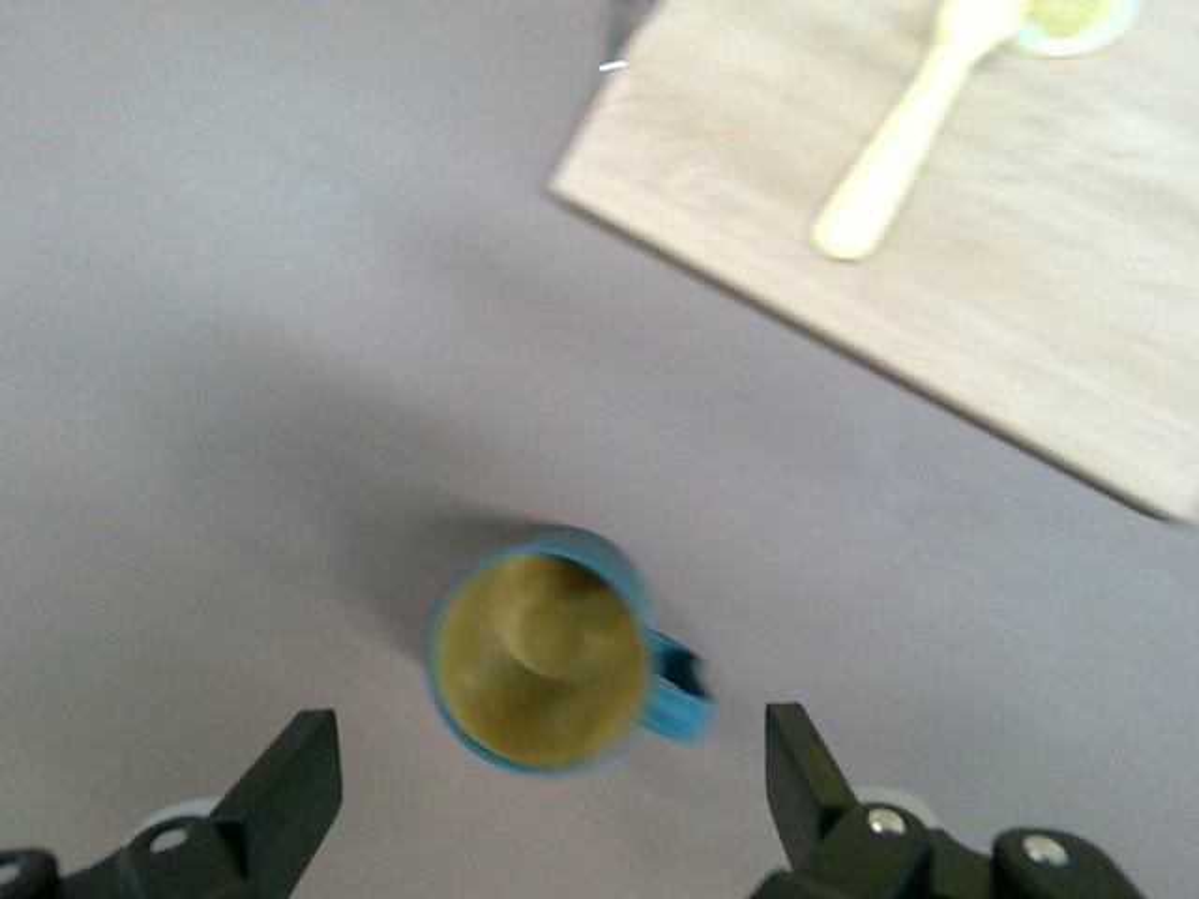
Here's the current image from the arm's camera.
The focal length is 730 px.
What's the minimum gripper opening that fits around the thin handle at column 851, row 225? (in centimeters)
2.5 cm
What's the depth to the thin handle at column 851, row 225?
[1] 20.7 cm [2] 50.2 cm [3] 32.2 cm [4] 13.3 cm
3
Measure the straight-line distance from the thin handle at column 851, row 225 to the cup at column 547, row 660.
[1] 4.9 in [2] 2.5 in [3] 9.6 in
3
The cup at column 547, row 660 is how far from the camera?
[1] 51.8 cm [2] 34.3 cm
2
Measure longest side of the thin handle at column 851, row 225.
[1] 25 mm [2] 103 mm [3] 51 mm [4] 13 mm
2
